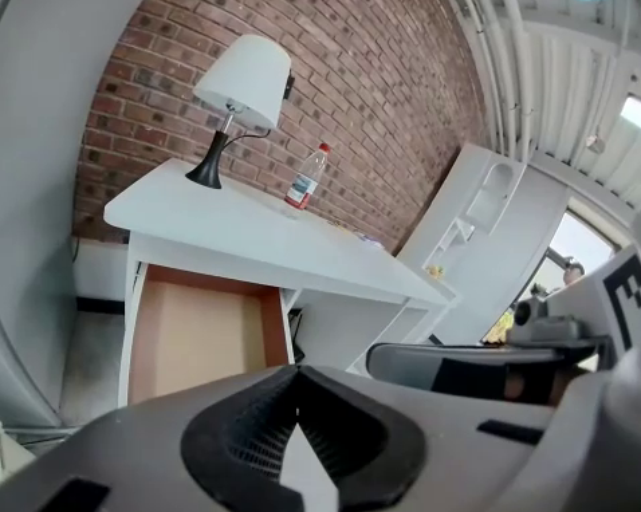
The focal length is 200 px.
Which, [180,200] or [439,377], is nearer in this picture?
[439,377]

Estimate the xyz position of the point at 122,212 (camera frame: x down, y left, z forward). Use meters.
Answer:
(-0.053, 0.218, 0.163)

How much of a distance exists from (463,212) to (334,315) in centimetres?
138.2

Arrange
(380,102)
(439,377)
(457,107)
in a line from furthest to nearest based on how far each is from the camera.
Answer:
(457,107), (380,102), (439,377)

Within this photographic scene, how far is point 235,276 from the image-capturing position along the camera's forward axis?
0.331 metres

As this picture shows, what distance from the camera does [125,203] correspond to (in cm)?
18.1

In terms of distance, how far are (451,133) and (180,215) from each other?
2.019 m

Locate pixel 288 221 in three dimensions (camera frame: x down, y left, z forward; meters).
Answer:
(-0.094, 0.085, 0.542)

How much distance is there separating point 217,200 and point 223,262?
0.528 feet

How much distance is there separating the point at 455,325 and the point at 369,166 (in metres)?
2.253

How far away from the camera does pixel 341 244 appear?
65.7cm

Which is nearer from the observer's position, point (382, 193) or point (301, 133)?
point (301, 133)

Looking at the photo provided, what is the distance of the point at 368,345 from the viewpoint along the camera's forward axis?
834mm

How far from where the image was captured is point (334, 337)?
97.4cm

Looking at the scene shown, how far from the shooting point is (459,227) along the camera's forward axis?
1.709 m

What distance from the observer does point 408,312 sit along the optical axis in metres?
1.016

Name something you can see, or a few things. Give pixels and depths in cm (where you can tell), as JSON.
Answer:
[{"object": "drawer", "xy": [203, 341], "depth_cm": 35.7}, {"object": "lamp", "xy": [240, 78]}]

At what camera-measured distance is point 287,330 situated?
15.81 inches
